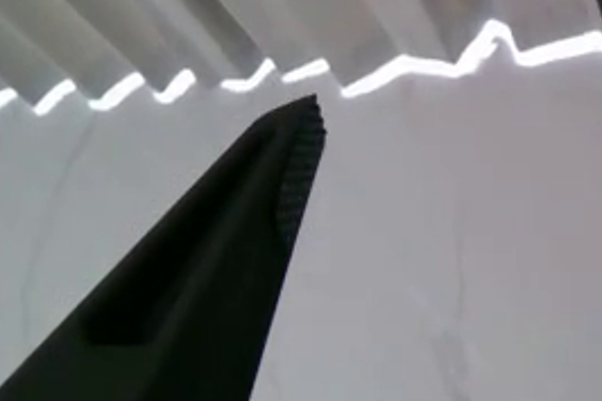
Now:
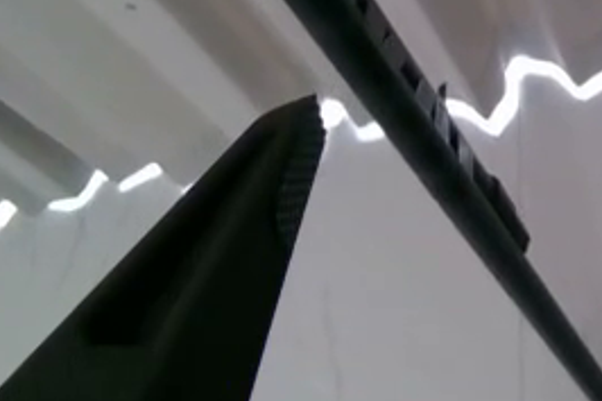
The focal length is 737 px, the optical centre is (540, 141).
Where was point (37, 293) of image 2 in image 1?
[203, 156]
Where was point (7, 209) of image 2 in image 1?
[187, 79]
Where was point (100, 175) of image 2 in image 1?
[270, 63]
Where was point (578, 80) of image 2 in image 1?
out of view
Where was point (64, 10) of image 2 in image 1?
out of view
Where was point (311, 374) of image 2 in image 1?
[437, 280]
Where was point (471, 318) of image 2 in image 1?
[594, 261]
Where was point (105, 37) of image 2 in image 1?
out of view
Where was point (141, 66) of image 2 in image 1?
out of view
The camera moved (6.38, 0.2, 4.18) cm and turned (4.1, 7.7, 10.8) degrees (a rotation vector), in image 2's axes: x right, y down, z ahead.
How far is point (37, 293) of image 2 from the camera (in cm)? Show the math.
In image 1: (203, 156)
Lens distortion: too large to triangulate
Depth ≈ 122.5 cm
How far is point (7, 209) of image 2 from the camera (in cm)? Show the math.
In image 1: (187, 79)
Lens distortion: too large to triangulate
Depth ≈ 134.3 cm
